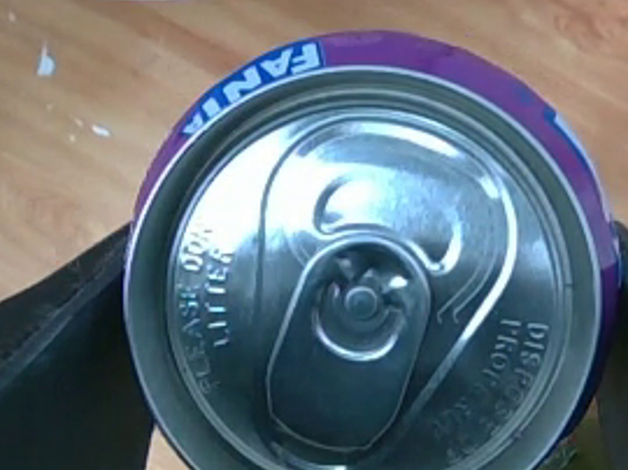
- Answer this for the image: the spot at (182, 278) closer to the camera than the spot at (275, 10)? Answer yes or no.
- Yes.
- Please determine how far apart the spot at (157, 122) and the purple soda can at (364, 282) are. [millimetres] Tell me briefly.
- Around 324 mm.
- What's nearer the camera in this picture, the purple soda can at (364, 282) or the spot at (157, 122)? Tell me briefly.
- The purple soda can at (364, 282), by the look of it.
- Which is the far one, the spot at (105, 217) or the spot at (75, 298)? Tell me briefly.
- It would be the spot at (105, 217).
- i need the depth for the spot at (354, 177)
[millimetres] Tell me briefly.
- I'd estimate 111 mm.
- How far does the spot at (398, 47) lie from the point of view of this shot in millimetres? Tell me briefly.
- I'd estimate 111 mm.
